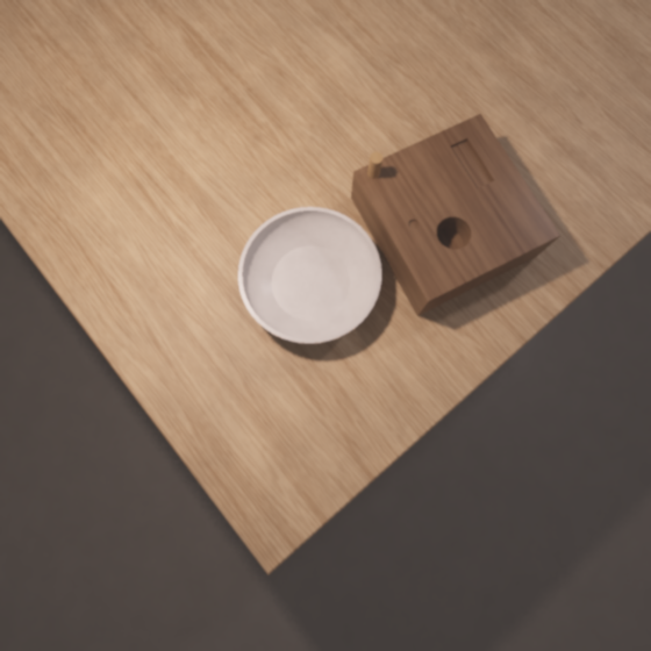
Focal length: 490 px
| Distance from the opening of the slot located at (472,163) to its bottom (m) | 0.005 m |
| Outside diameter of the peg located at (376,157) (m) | 0.014 m |
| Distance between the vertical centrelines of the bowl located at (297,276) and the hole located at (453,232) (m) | 0.164 m |
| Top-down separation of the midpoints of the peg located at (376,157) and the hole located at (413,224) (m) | 0.076 m |
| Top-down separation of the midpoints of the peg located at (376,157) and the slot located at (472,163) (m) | 0.114 m |
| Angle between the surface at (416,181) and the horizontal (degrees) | 0° |
